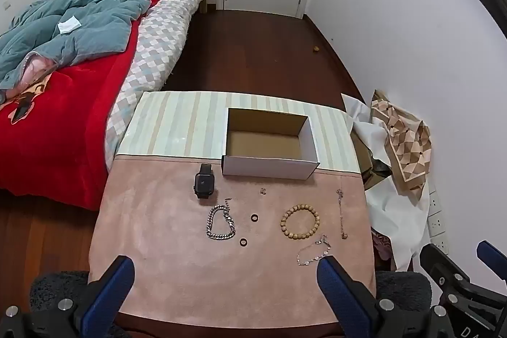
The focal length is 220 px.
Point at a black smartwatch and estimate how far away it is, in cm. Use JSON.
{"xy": [203, 179], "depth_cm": 38.6}
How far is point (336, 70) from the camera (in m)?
1.368
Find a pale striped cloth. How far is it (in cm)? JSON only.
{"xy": [169, 123], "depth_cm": 49.4}
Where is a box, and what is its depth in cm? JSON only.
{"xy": [263, 143], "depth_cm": 47.9}
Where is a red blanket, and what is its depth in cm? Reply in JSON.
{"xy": [51, 155], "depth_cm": 44.8}
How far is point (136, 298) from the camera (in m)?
0.339
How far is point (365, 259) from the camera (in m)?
0.382
